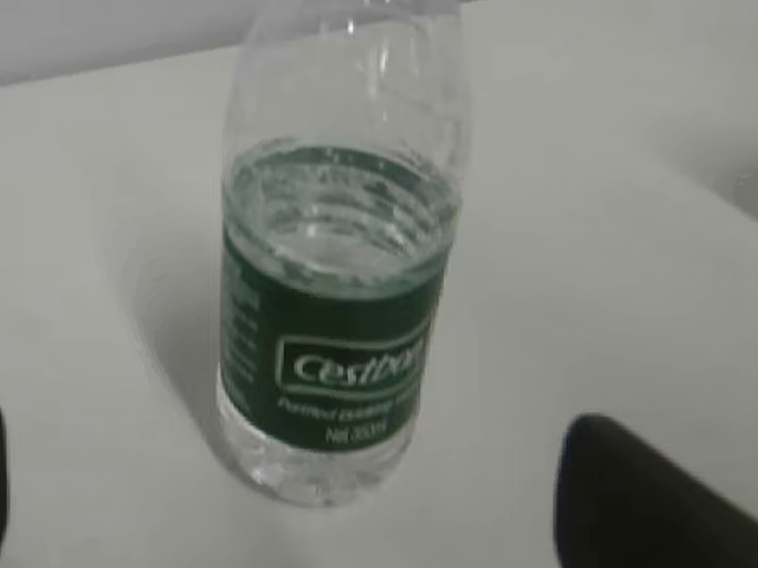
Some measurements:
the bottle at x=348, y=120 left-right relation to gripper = Right.
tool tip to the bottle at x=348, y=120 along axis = 7.6 centimeters.
